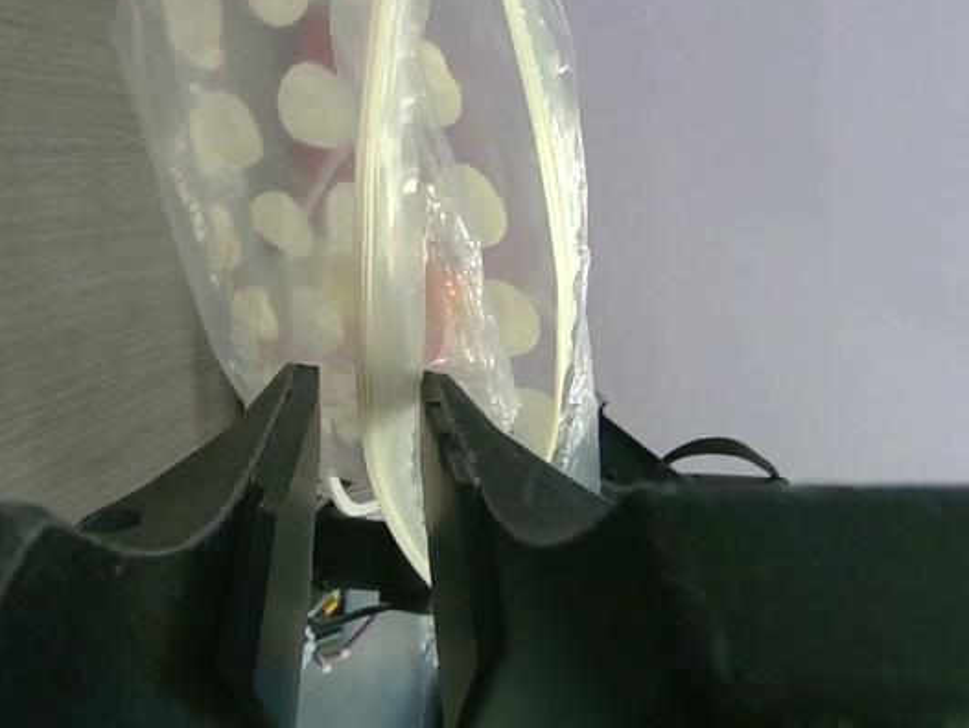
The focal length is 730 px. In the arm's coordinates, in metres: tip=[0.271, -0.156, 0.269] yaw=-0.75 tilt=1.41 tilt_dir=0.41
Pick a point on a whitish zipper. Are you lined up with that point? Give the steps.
Whitish zipper: at (385, 212)
Where the gripper would land, going straight down: left of the picture
Error right in the picture ≈ -0.025 m, ignoring height (the point only appears right of the landing spot because of the viewpoint)
Error up in the picture ≈ 0.025 m
Picture right, in the arm's axes = (cos(yaw), sin(yaw)) = (cos(-0.75), sin(-0.75)) = (0.732, -0.682)
Picture up, in the arm's axes = (-sin(yaw), cos(yaw)) = (0.682, 0.732)
Move = error right × picture right + error up × picture up = -0.025 × (0.732, -0.682) + 0.025 × (0.682, 0.732) = (-0.001, 0.035) m
Target = tip + move = (0.271, -0.156) + (-0.001, 0.035) = (0.270, -0.121) m
Length of the move = √((-0.001)² + 0.035²) = 0.035 m
Lined up (within 0.02 m)? 0.035 ≥ 0.02, so no
